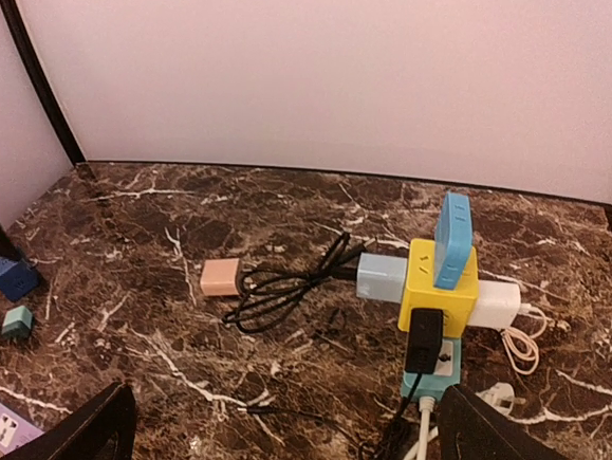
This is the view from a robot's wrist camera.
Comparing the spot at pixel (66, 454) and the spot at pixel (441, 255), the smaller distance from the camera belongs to the spot at pixel (66, 454).
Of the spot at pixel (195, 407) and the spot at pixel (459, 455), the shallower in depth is the spot at pixel (459, 455).
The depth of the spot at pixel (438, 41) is 40.5 centimetres.
